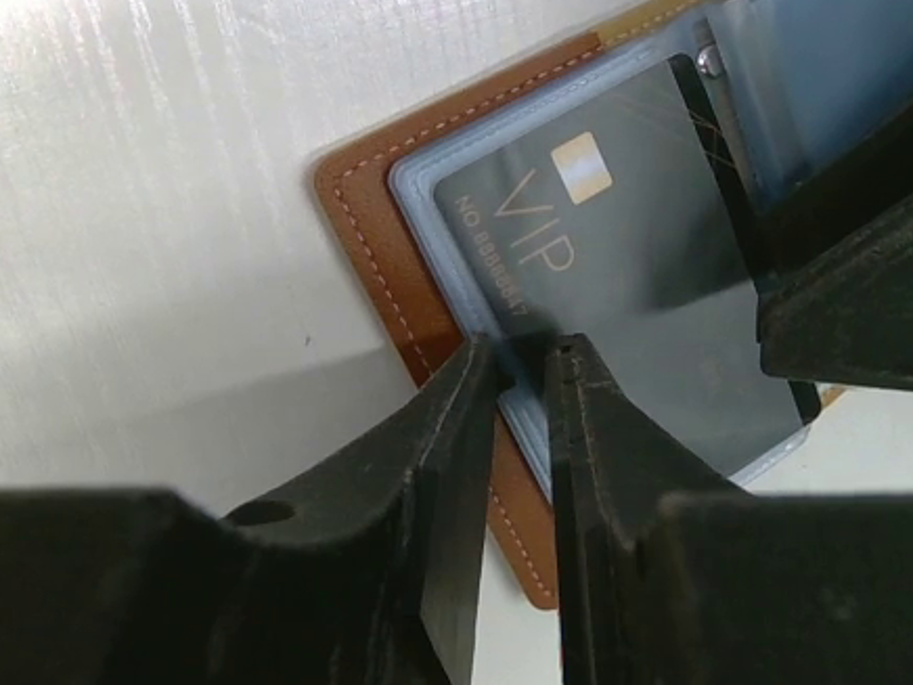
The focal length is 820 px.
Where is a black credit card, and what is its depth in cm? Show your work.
Pixel: (602, 227)
Edge pixels: (520, 357), (750, 242)
Size in the image = √((750 - 520)² + (357 - 242)²) = 257 px
Physical size ≈ 5.3 cm
Distance from the camera = focal length · physical size / size in the image = 820 · 5.3 / 257 = 16.9 cm
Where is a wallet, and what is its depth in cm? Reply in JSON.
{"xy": [853, 9], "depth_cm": 16.3}
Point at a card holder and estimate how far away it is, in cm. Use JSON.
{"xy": [354, 195], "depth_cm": 14.0}
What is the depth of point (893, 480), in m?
0.221
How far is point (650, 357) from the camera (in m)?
0.164
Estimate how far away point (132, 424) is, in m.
0.133
